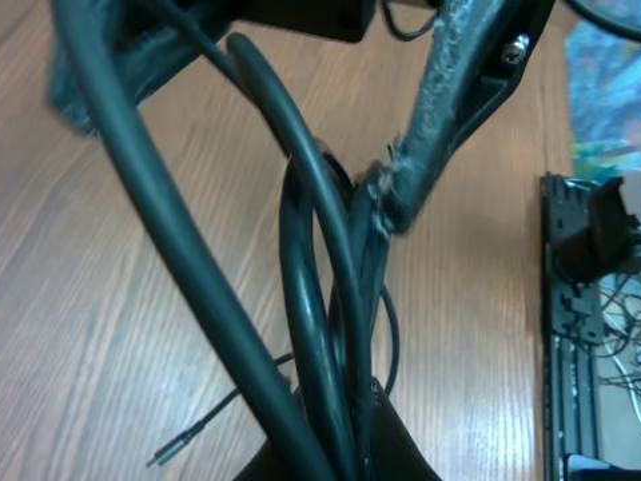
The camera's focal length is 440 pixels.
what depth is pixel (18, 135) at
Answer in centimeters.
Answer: 51.2 cm
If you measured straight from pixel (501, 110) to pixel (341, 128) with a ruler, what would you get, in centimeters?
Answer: 28.1 cm
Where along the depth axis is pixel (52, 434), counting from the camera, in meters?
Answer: 0.389 m
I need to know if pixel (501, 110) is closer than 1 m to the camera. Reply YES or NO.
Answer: YES
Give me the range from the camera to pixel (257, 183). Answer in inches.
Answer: 21.3 in
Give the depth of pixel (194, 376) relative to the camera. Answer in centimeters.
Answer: 42.9 cm
